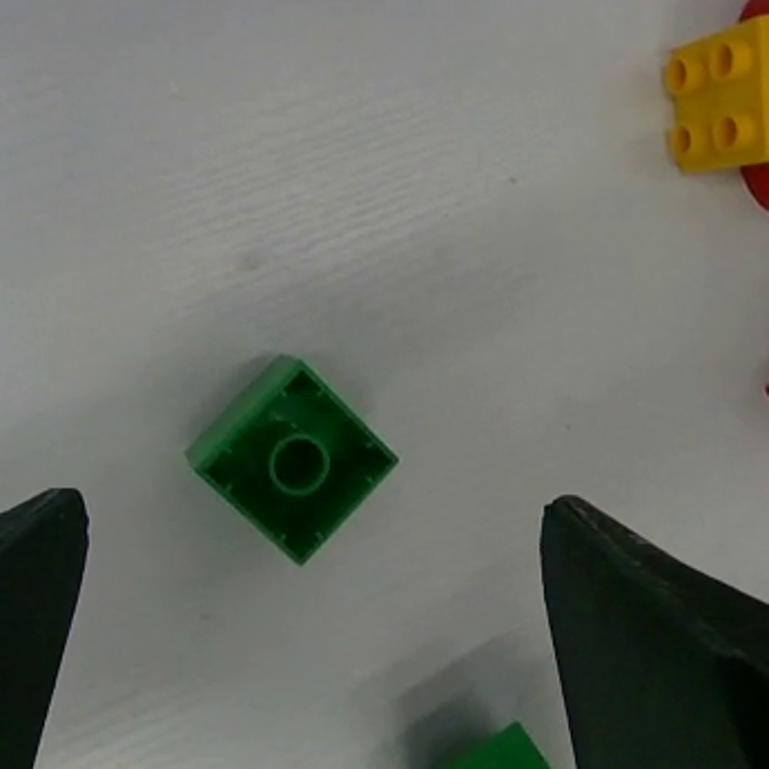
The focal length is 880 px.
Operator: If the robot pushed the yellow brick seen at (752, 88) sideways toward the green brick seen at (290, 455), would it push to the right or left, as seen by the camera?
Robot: left
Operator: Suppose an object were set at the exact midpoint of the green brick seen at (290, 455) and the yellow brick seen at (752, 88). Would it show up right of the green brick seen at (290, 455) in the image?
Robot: yes
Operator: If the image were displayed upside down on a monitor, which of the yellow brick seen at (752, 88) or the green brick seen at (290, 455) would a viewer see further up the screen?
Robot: the green brick
